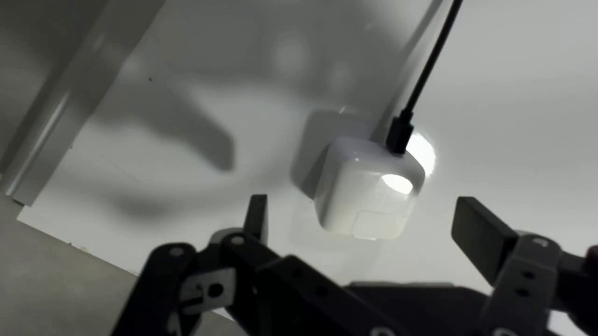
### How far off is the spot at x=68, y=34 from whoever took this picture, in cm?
15.4 cm

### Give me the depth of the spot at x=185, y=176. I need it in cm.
18.7 cm

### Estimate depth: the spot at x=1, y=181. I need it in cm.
17.5 cm

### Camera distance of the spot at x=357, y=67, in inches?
6.7 in

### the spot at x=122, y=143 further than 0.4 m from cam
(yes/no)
no

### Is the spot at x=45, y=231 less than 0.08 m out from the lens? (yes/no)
no

